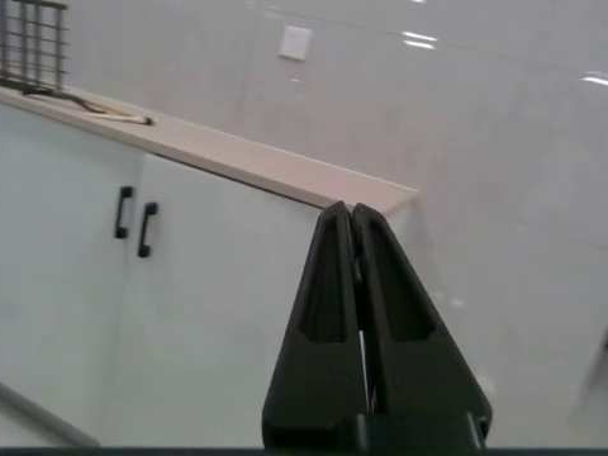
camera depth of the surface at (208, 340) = 75.2cm
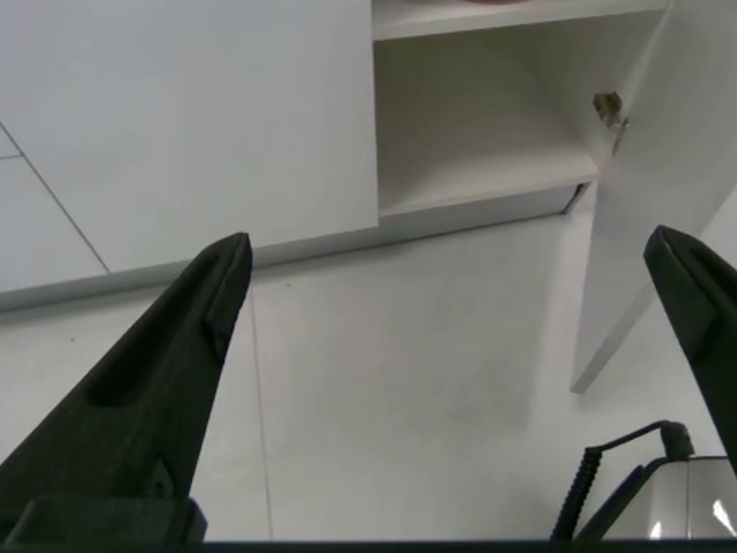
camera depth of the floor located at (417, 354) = 78.4cm
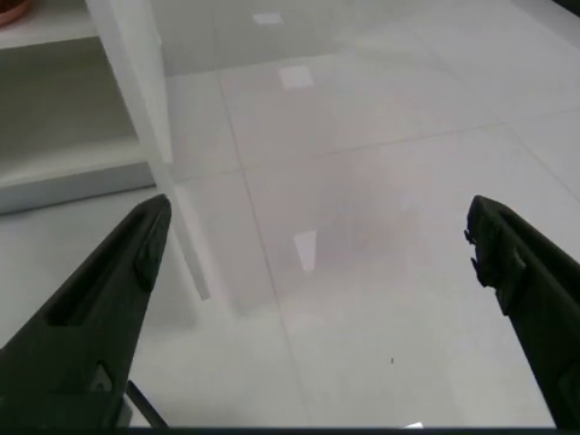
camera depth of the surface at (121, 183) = 96.8cm
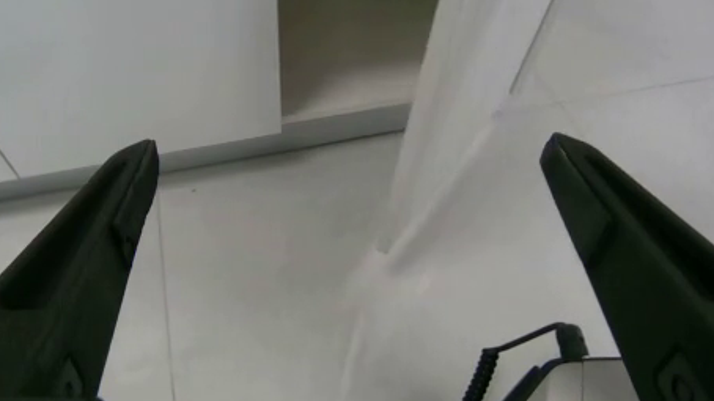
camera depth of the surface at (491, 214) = 86.9cm
